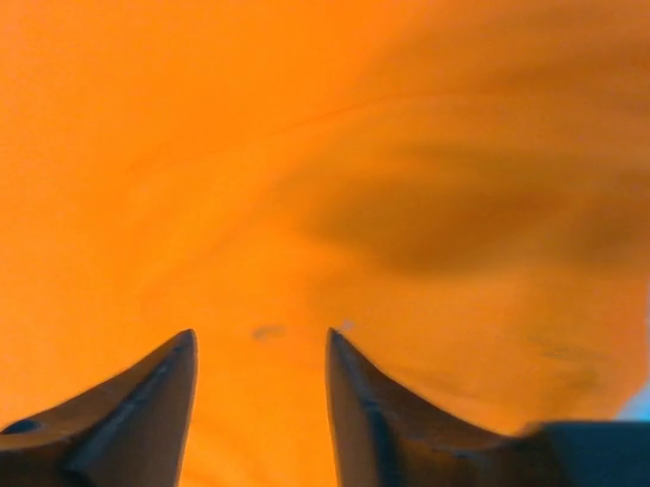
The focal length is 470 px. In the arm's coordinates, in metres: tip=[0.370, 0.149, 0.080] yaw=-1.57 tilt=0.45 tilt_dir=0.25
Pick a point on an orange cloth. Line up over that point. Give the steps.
Orange cloth: pixel (417, 174)
Spot straight below the gripper: (282, 267)
Offset right in the picture ≈ 0.051 m
Offset up in the picture ≈ 0.042 m
Picture right, in the arm's axes = (cos(yaw), sin(yaw)) = (cos(-1.57), sin(-1.57)) = (0.001, -1.000)
Picture up, in the arm's axes = (-sin(yaw), cos(yaw)) = (1.000, 0.001)
Move = offset right × picture right + offset up × picture up = 0.051 × (0.001, -1.000) + 0.042 × (1.000, 0.001) = (0.042, -0.051) m
Target = tip + move = (0.370, 0.149) + (0.042, -0.051) = (0.412, 0.098) m
Length of the move = √(0.042² + (-0.051)²) = 0.066 m
Lined up already (within 0.02 m)? 0.066 ≥ 0.02, so no
